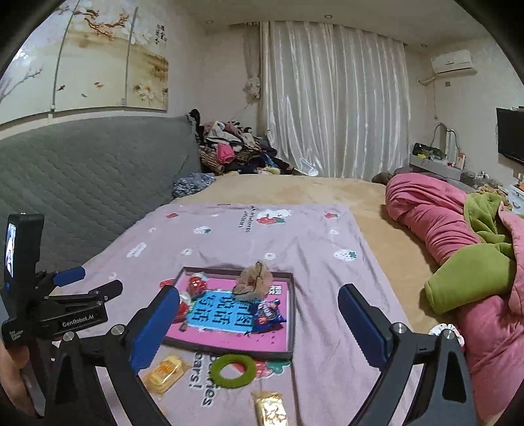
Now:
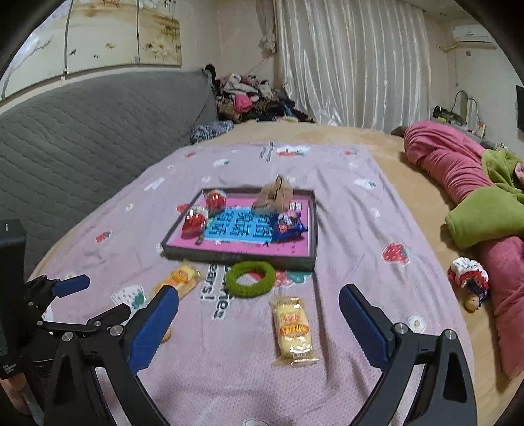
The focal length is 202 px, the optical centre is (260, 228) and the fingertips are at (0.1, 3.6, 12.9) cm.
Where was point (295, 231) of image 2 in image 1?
[275, 323]
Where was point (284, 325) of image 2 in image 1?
[264, 415]
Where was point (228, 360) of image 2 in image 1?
out of view
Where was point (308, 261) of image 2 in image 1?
[286, 354]
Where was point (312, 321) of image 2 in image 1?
[290, 410]
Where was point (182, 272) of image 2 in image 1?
[170, 363]
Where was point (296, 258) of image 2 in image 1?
[275, 353]
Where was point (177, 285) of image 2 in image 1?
[166, 376]
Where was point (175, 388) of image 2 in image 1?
out of view
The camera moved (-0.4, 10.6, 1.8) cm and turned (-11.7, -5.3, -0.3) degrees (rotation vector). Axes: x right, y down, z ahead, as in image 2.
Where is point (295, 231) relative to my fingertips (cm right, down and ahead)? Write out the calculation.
Same point in image 1: (275, 323)
Lens distortion: too large to triangulate
Estimated depth ≈ 38.7 cm
Right of the camera ≈ 6.9 cm
Down from the camera ≈ 0.5 cm
Offset = (right, down, depth) − fingertips = (6.9, 0.5, 38.7) − (0.1, 3.6, 12.9) = (6.8, -3.1, 25.8) cm
Between the fingers? no
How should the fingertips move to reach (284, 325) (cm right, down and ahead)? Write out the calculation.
Same point in image 1: (264, 415)
Lens distortion: too large to triangulate
Estimated depth ≈ 23.0 cm
Right of the camera ≈ 3.0 cm
Down from the camera ≈ 12.0 cm
Offset = (right, down, depth) − fingertips = (3.0, 12.0, 23.0) − (0.1, 3.6, 12.9) = (2.9, 8.4, 10.1) cm
Between the fingers? no
